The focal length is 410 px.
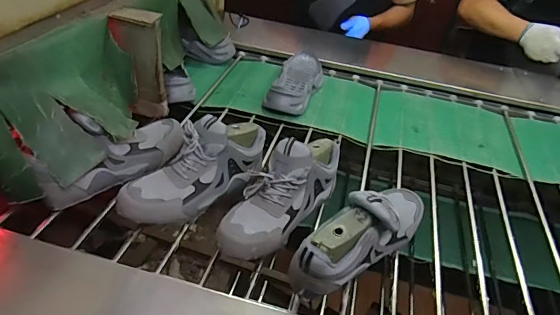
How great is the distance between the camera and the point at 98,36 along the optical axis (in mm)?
776

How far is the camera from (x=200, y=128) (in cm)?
68.7

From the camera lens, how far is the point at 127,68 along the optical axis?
846mm

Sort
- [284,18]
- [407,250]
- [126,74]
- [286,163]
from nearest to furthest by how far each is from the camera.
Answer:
[286,163], [126,74], [407,250], [284,18]

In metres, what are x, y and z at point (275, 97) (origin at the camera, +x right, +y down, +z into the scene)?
(-0.012, -0.144, 0.978)

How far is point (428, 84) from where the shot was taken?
1.200 meters

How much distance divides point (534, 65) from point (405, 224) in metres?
0.955

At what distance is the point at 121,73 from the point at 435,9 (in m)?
2.091

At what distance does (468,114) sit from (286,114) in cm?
49.4

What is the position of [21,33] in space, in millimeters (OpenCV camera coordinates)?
(-392, -188, 623)

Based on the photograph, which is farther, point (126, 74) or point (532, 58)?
point (532, 58)

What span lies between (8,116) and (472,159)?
35.32 inches

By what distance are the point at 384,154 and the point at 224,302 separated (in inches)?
36.78

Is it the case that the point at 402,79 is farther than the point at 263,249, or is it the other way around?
the point at 402,79

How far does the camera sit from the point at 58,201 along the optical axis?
669 millimetres

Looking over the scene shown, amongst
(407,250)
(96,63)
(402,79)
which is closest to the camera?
(96,63)

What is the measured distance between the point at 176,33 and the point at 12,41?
50.5cm

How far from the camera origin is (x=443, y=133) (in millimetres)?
999

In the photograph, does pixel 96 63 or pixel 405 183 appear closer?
pixel 96 63

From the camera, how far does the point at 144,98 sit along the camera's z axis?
888mm

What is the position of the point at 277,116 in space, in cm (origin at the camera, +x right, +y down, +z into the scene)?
(-0.5, -9.9, 98.5)

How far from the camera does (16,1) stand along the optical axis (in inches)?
23.25

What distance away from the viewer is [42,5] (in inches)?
25.37
